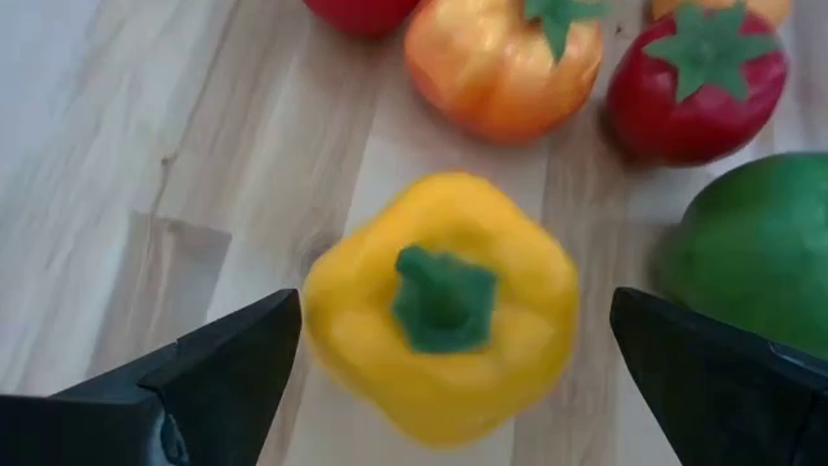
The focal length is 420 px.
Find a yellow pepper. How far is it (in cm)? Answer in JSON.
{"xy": [441, 304], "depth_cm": 9.9}
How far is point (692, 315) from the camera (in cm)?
8.7
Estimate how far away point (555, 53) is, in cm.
15.0
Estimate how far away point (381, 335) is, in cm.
10.4
